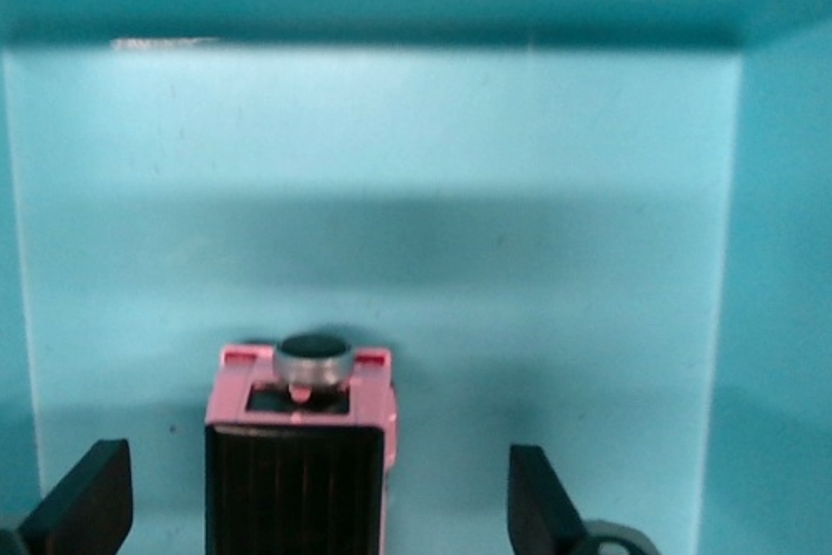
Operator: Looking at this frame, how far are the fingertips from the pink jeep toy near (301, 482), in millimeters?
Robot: approx 12 millimeters
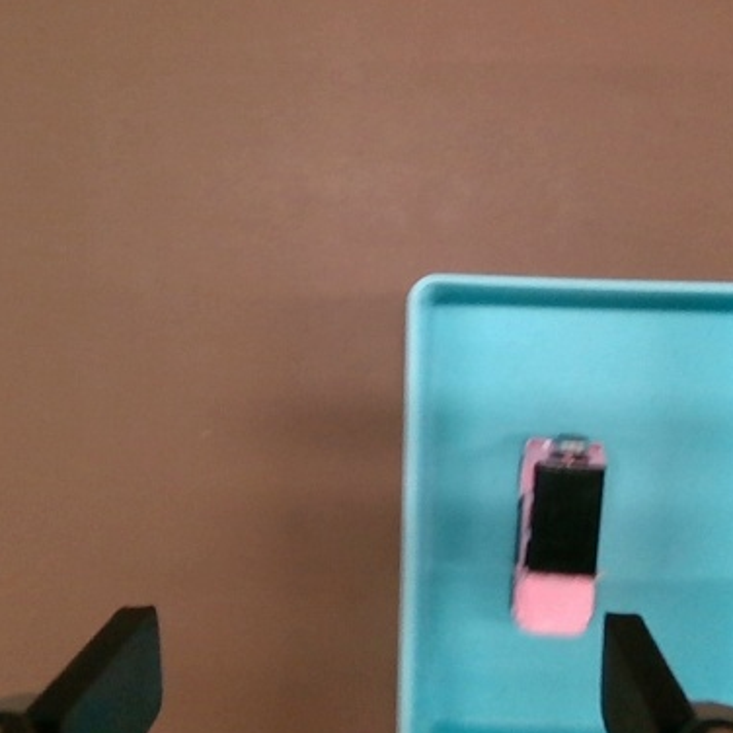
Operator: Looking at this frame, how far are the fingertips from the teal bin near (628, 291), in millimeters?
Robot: approx 286 millimeters
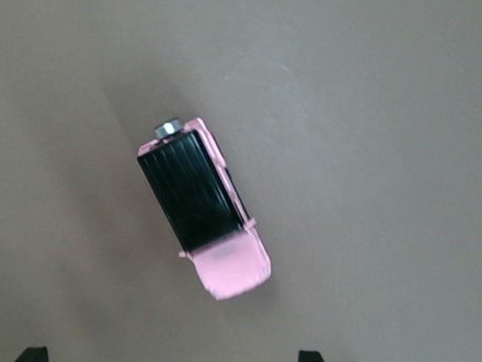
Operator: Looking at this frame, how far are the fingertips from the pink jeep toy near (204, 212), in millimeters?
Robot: approx 113 millimeters
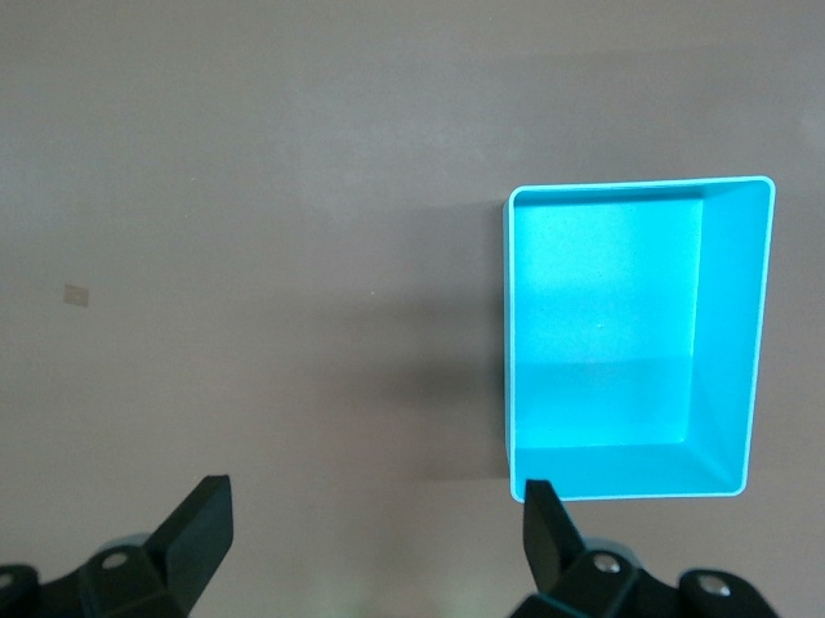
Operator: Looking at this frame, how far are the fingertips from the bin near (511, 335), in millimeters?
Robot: approx 340 millimeters
